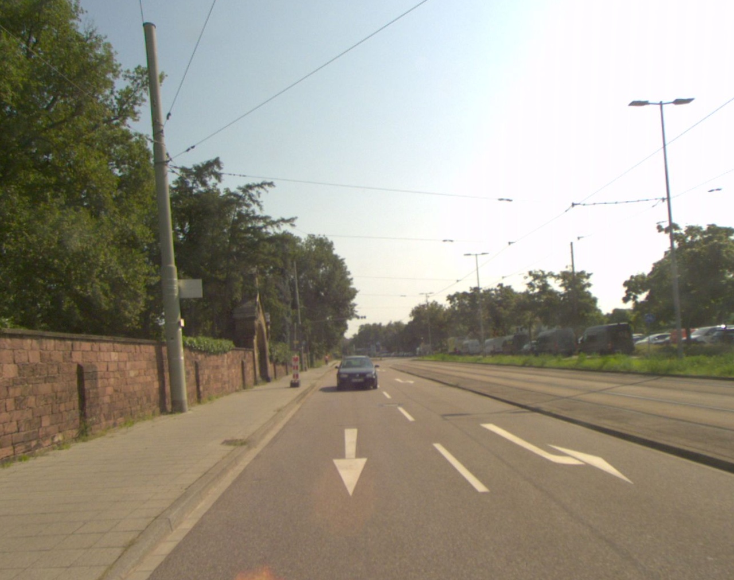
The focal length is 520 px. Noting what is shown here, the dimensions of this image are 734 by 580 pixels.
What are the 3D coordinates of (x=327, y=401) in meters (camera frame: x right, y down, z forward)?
(-1.38, 3.88, 17.73)

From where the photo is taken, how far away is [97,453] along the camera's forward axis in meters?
8.77

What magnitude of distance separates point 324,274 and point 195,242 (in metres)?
40.0

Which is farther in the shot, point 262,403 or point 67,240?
point 67,240

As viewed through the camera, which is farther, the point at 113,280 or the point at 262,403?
the point at 113,280

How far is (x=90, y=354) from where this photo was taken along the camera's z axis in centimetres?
1013

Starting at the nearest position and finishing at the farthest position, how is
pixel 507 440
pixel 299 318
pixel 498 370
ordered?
1. pixel 507 440
2. pixel 498 370
3. pixel 299 318

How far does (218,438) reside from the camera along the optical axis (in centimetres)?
988

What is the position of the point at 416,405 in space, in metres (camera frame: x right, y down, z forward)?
(1.51, 3.54, 15.61)

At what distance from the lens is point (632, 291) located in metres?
37.2

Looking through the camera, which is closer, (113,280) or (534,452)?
(534,452)

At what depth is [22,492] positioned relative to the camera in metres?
6.25

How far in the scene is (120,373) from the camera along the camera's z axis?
11.3 meters

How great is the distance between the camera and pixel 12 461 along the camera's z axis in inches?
293

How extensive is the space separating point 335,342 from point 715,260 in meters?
45.6

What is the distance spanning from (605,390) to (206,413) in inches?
477

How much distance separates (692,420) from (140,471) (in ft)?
32.3

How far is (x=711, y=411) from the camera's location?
1069 cm

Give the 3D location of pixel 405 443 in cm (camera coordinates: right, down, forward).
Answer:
(69, 279, 921)

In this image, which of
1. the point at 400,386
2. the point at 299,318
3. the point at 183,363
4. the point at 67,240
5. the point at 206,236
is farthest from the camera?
the point at 299,318

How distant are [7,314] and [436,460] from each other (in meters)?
16.6

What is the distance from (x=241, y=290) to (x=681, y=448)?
26197mm

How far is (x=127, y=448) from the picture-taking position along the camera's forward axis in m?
9.10
